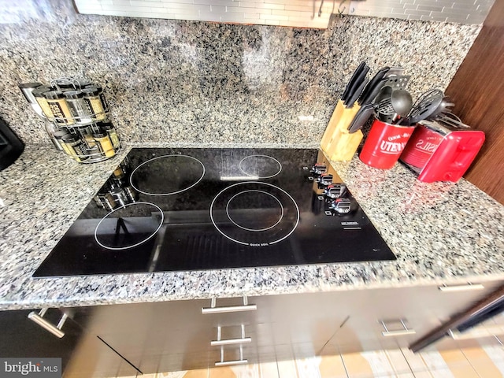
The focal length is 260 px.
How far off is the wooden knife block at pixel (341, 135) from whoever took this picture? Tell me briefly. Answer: Its depth is about 76.6 cm.
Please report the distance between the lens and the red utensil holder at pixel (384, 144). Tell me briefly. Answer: Roughly 73.3 cm.
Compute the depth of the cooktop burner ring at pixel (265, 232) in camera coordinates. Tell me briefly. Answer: 58.4 cm.
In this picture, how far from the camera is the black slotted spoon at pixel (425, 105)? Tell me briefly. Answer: It's 71.0 cm away.
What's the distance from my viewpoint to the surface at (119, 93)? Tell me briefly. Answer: 73.6 cm.
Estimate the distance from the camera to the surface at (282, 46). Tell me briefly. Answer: Around 70.6 cm.
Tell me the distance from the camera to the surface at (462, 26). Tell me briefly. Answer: 70.7 cm.
